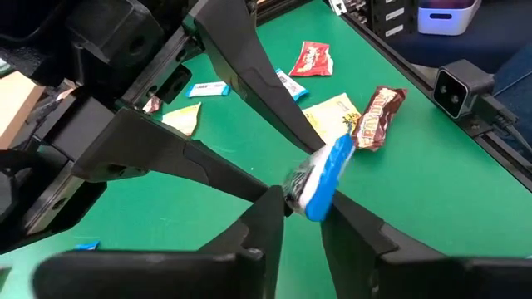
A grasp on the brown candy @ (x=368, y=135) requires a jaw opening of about 3.1 centimeters.
